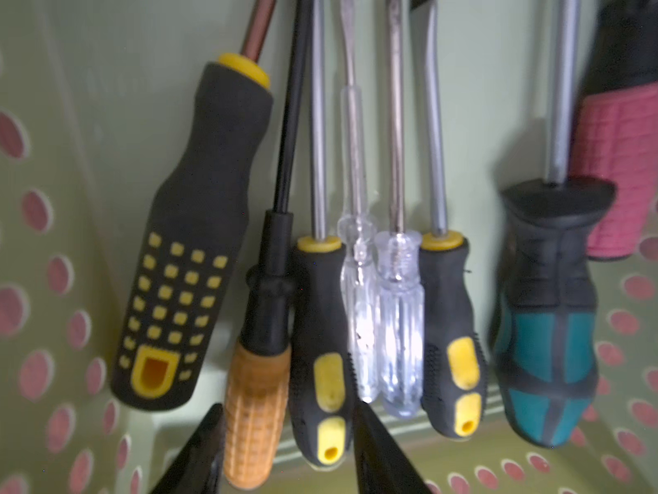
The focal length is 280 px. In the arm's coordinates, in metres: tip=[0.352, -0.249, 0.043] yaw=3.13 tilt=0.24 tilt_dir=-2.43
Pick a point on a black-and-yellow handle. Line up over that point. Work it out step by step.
Black-and-yellow handle: pixel (324, 385)
Where the gripper would land: (293, 405)
Error right in the image ≈ 0.011 m
Error up in the image ≈ 0.008 m
Image right, in the arm's axes = (cos(yaw), sin(yaw)) = (cos(3.13), sin(3.13)) = (-1.000, 0.012)
Image up, in the arm's axes = (-sin(yaw), cos(yaw)) = (-0.012, -1.000)
Move = error right * image right + error up * image up = 0.011 * (-1.000, 0.012) + 0.008 * (-0.012, -1.000) = (-0.011, -0.008) m
New position = tip + move = (0.352, -0.249) + (-0.011, -0.008) = (0.341, -0.257) m
Length of the move = sqrt((-0.011)^2 + (-0.008)^2) = 0.014 m
Lined up already (within 0.02 m)? 0.014 < 0.02, so yes
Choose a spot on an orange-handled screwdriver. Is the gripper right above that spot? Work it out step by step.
Orange-handled screwdriver: pixel (253, 410)
Where the gripper would land: (293, 405)
Error right in the image ≈ -0.013 m
Error up in the image ≈ 0.002 m
Image right, in the arm's axes = (cos(yaw), sin(yaw)) = (cos(3.13), sin(3.13)) = (-1.000, 0.012)
Image up, in the arm's axes = (-sin(yaw), cos(yaw)) = (-0.012, -1.000)
Move = error right * image right + error up * image up = -0.013 * (-1.000, 0.012) + 0.002 * (-0.012, -1.000) = (0.013, -0.002) m
New position = tip + move = (0.352, -0.249) + (0.013, -0.002) = (0.365, -0.251) m
Length of the move = sqrt(0.013^2 + (-0.002)^2) = 0.013 m
Lined up (within 0.02 m)? 0.013 < 0.02, so yes
